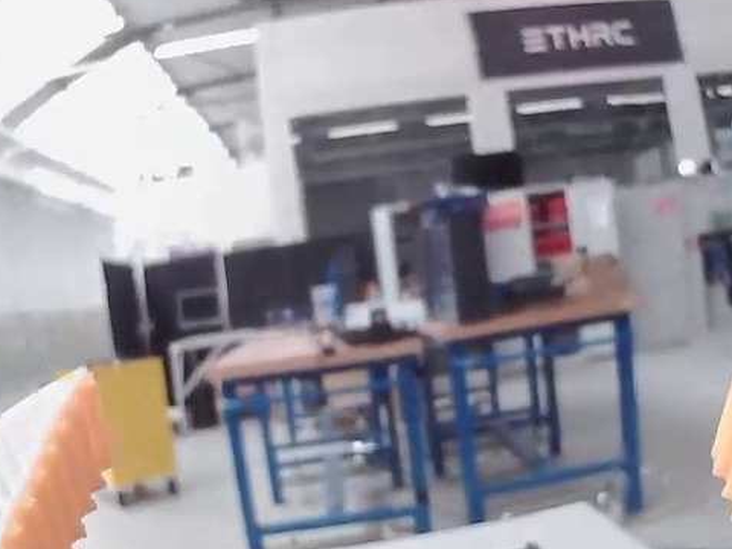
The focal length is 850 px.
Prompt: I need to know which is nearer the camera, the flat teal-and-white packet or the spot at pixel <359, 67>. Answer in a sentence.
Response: I don't see any flat teal-and-white packet in this image.

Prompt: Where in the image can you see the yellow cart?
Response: <141, 423>

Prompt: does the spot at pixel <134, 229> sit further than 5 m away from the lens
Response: Yes.

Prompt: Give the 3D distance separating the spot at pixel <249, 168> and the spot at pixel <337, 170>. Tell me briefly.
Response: Approximately 1.85 m.

